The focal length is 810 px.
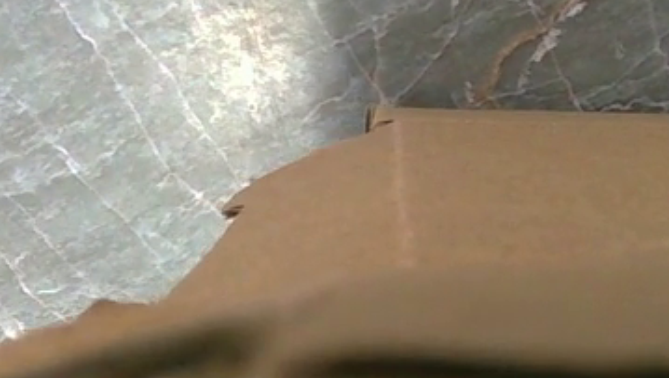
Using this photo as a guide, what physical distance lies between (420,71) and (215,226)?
0.051 meters

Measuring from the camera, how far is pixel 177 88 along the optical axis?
0.150 metres

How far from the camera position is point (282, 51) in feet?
0.478

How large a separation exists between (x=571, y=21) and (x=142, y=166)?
84 millimetres

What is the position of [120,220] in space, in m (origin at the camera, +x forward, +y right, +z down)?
(0.163, -0.042, 0.006)

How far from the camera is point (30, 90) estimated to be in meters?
0.153

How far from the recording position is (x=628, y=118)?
5.65 inches

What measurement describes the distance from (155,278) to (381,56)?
65mm

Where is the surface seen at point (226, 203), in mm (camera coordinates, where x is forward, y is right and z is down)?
(159, -21, 3)

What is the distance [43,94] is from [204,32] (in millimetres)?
33

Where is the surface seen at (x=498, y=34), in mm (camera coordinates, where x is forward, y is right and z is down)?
(141, 29, -27)

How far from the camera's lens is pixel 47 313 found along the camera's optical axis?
0.173 meters

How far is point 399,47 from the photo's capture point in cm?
14.4

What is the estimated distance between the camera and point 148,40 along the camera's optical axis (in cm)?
14.7

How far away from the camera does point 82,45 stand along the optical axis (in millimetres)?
148

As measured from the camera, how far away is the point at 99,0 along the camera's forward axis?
0.475 feet
